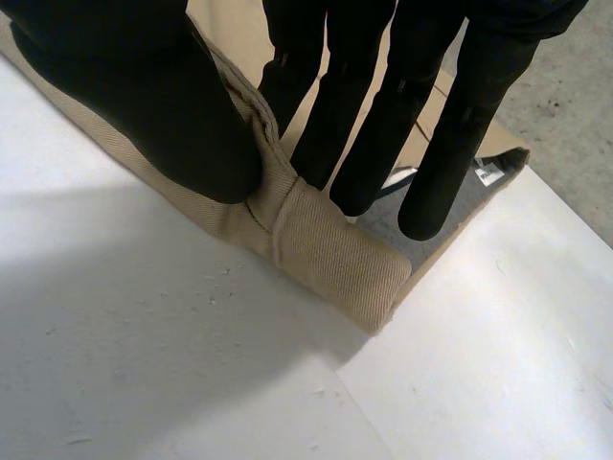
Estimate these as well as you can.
Of the pair pixel (493, 371) and pixel (465, 294), the one farther out is pixel (465, 294).
A straight line from pixel (493, 371) to pixel (564, 170) would be 481 mm long.
The distance from the camera to pixel (564, 170) comes out to 534 mm.
The distance between the lens and pixel (579, 416) is 193 mm.
